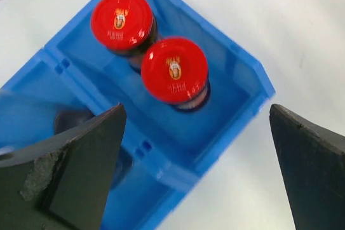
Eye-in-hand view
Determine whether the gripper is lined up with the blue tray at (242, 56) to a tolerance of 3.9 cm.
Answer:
no
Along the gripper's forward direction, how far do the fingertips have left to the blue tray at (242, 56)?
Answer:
~10.8 cm
